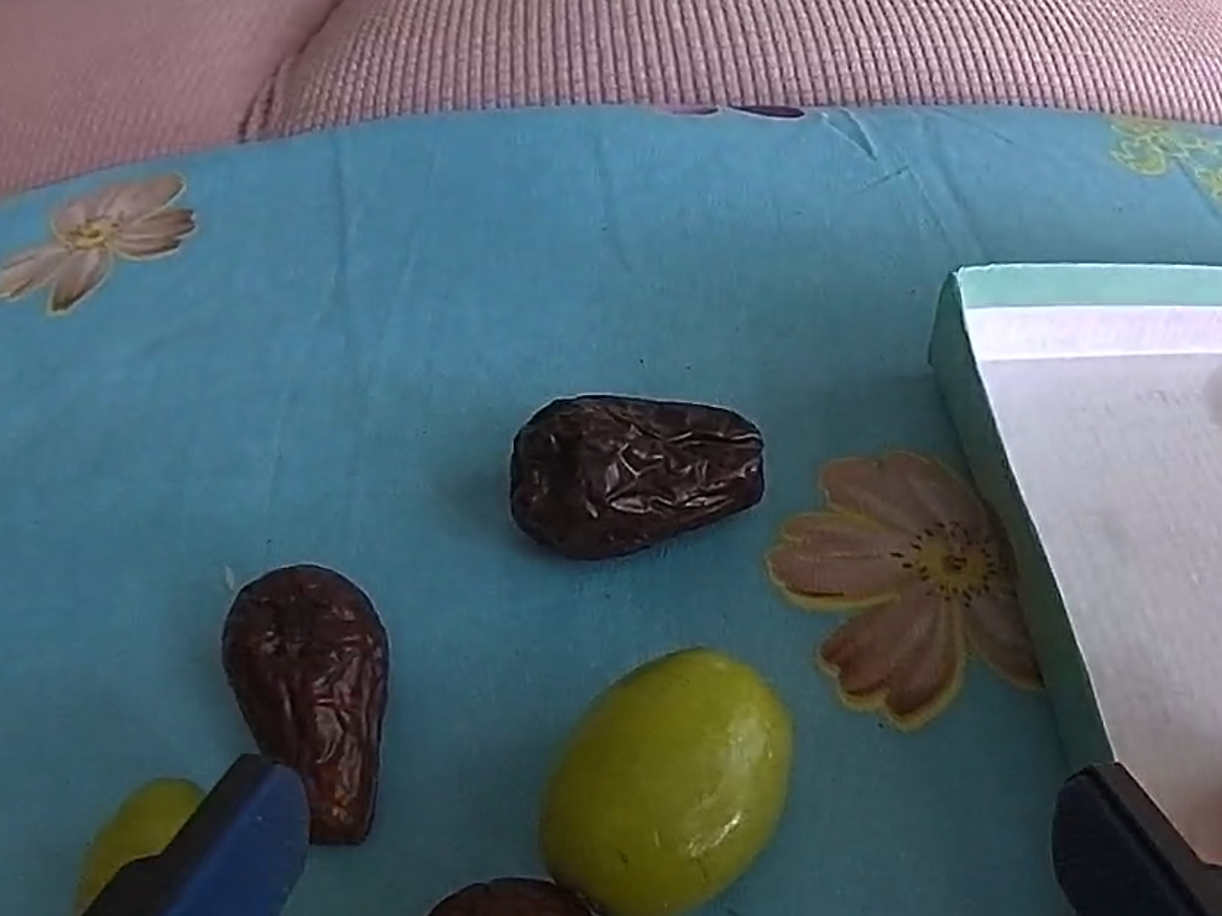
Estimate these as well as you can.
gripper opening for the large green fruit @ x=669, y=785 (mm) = 37
